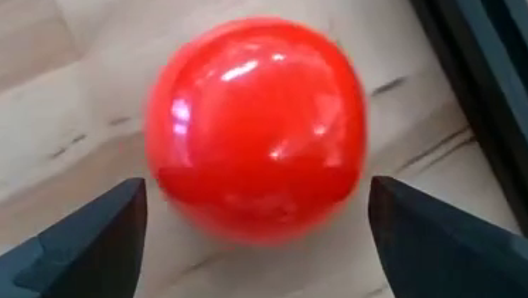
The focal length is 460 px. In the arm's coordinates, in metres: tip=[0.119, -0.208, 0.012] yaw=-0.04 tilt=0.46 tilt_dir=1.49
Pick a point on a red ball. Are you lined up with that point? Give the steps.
Red ball: pixel (258, 109)
Where the gripper would land: (264, 198)
Offset right in the picture ≈ -0.003 m
Offset up in the picture ≈ 0.020 m
Picture right, in the arm's axes = (cos(yaw), sin(yaw)) = (cos(-0.04), sin(-0.04)) = (0.999, -0.040)
Picture up, in the arm's axes = (-sin(yaw), cos(yaw)) = (0.040, 0.999)
Move = offset right × picture right + offset up × picture up = -0.003 × (0.999, -0.040) + 0.020 × (0.040, 0.999) = (-0.002, 0.020) m
Goal = tip + move = (0.119, -0.208) + (-0.002, 0.020) = (0.117, -0.188) m
Length of the move = √((-0.002)² + 0.020²) = 0.02010 m
Lined up (within 0.02 m)? 0.02010 ≥ 0.02, so no
